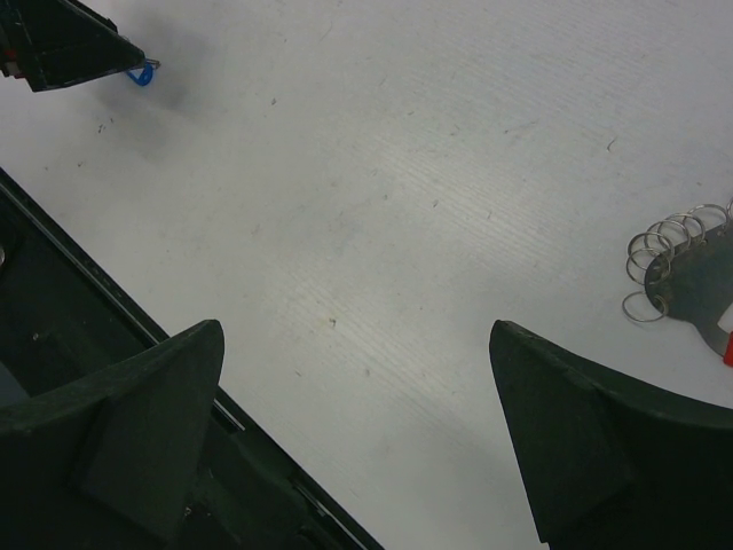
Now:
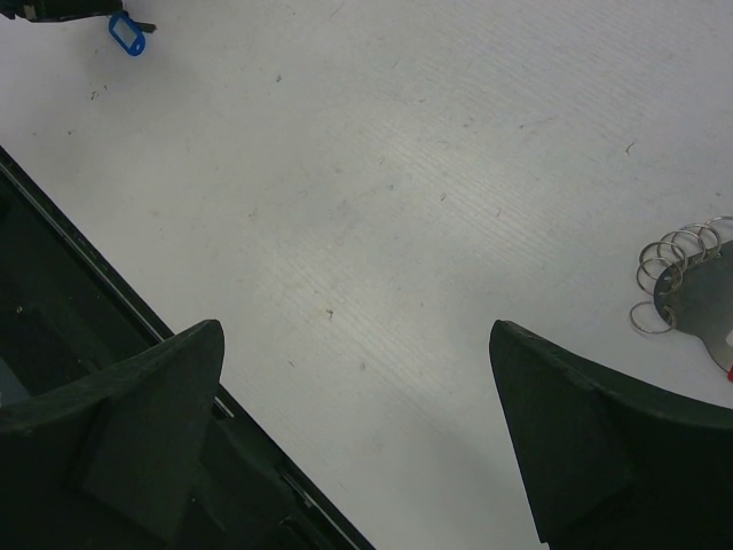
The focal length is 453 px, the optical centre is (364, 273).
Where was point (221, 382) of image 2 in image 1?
[229, 392]
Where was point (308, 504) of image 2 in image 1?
[322, 513]
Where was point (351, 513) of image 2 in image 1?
[363, 519]
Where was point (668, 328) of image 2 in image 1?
[660, 315]
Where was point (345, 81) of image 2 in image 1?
[336, 100]
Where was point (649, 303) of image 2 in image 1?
[641, 292]
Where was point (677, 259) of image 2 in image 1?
[664, 249]
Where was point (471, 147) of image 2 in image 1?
[459, 154]
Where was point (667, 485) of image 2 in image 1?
on the gripper
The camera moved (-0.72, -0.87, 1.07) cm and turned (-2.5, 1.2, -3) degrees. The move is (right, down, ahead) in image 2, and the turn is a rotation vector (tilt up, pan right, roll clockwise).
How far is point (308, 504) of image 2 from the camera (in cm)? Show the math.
Same point in image 1: (322, 513)
Lens distortion: small
Without the rotation = (322, 513) rotated by (2.5, -1.2, 3) degrees = (302, 486)
Disparity in y = 486 - 504 = -18 px
Pixels from centre = 486 - 273 = 213 px
Depth = (focal length * move down - pixels from centre * move ahead) / disparity = (453 * (-0.87) - 213 * 1.07) / (-18) = (-394.11 - 227.91) / (-18) = -622.02 / (-18) = 34.6 cm
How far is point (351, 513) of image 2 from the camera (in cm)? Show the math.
Same point in image 1: (363, 519)
Lens distortion: small
Without the rotation = (363, 519) rotated by (2.5, -1.2, 3) degrees = (342, 493)
Disparity in y = 493 - 513 = -20 px
Pixels from centre = 493 - 273 = 220 px
Depth = (focal length * move down - pixels from centre * move ahead) / disparity = (453 * (-0.87) - 220 * 1.07) / (-20) = (-394.11 - 235.4) / (-20) = -629.51 / (-20) = 31.5 cm
